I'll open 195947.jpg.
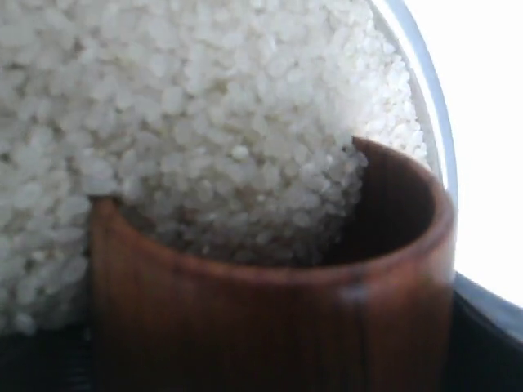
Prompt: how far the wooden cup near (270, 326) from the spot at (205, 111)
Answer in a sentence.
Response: A string stretched from the wooden cup near (270, 326) to the spot at (205, 111) would measure 51 mm.

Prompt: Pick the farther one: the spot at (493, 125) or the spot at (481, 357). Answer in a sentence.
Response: Between the spot at (493, 125) and the spot at (481, 357), the greater distance from the camera belongs to the spot at (493, 125).

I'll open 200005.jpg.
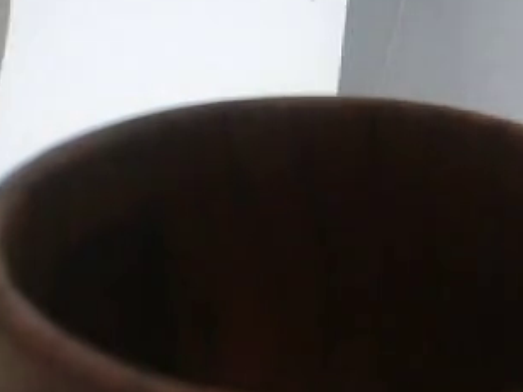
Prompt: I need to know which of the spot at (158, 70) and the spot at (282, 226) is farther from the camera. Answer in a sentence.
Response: Between the spot at (282, 226) and the spot at (158, 70), the one that lies farther from the camera is the spot at (158, 70).

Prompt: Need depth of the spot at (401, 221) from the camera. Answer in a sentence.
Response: The depth of the spot at (401, 221) is 119 mm.

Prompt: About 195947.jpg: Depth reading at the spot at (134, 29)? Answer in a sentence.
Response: The camera is separated from the spot at (134, 29) by 82 mm.

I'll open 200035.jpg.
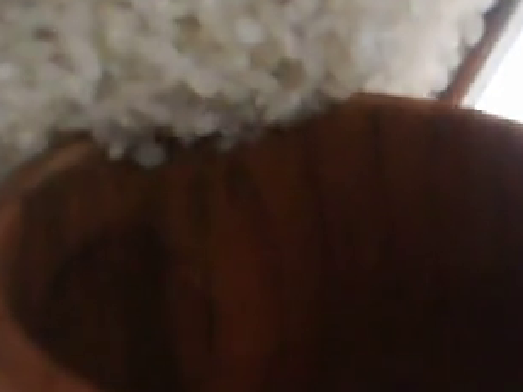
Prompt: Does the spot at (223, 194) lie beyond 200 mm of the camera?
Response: No.

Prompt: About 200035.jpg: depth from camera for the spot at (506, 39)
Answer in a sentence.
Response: Relative to the camera, the spot at (506, 39) sits at a depth of 123 mm.

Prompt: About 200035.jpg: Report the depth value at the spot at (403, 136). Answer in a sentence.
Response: From the lens, the spot at (403, 136) is about 107 mm away.

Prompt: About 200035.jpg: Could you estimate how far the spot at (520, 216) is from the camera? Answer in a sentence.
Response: Looking through the camera, the spot at (520, 216) is about 106 mm away.

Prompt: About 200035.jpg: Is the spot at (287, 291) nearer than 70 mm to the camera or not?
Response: No.

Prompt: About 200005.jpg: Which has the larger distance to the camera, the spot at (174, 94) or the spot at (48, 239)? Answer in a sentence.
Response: Between the spot at (174, 94) and the spot at (48, 239), the more distant from the lens is the spot at (174, 94).

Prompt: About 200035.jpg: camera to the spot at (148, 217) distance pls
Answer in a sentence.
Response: The z-distance from the camera to the spot at (148, 217) is 101 mm.

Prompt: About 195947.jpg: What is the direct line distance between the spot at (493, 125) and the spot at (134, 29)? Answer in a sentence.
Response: The spot at (493, 125) and the spot at (134, 29) sit about 198 mm from each other.

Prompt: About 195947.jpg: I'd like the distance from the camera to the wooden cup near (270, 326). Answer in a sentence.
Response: The estimated depth of the wooden cup near (270, 326) from the camera is 60 mm.

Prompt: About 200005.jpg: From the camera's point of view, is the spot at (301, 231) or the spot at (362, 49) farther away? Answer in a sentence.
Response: Between the spot at (362, 49) and the spot at (301, 231), the object deeper in the scene is the spot at (362, 49).

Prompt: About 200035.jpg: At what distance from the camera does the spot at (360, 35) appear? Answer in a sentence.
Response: The image puts the spot at (360, 35) at a depth of 100 mm.

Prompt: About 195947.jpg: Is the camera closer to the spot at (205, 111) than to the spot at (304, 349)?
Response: No.

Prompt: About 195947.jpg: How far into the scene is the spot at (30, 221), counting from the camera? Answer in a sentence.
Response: From where the picture was taken, the spot at (30, 221) is about 75 mm away.

